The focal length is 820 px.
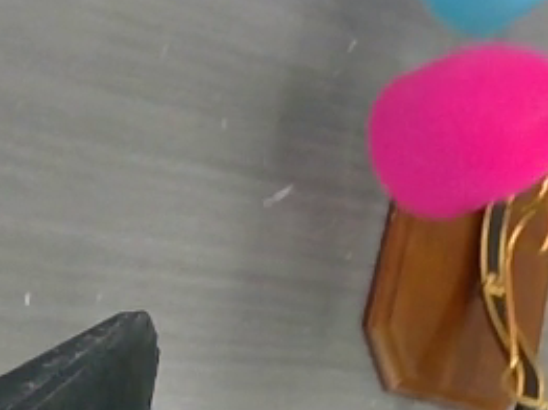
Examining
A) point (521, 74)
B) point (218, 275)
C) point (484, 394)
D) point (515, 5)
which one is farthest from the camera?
point (484, 394)

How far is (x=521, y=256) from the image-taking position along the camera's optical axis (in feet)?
1.868

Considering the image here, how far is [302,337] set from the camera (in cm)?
51.4

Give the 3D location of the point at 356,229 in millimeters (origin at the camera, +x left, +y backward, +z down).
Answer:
(-55, -542, 16)

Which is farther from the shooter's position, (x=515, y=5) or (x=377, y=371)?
(x=377, y=371)

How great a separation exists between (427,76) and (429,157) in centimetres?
4.2

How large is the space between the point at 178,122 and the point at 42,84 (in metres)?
0.078

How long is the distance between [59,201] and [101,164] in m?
0.032

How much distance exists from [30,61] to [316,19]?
7.31 inches

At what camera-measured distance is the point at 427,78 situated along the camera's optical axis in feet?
1.309

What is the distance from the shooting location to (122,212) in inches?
19.26

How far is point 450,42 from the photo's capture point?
599mm

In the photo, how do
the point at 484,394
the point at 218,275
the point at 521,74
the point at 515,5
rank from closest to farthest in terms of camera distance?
the point at 521,74, the point at 515,5, the point at 218,275, the point at 484,394

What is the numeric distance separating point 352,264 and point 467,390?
4.54 inches

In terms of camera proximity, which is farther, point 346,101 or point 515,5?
point 346,101

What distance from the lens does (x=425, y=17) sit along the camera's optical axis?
1.952 ft

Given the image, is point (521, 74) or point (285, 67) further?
point (285, 67)

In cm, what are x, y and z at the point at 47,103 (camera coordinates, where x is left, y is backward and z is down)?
(12.5, -48.6, -5.6)

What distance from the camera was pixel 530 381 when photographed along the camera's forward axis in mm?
477

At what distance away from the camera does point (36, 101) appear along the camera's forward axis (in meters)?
0.483

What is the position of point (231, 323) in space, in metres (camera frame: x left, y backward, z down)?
(0.025, -0.500, 0.071)

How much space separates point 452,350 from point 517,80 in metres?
0.235

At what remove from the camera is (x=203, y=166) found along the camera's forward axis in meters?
0.512
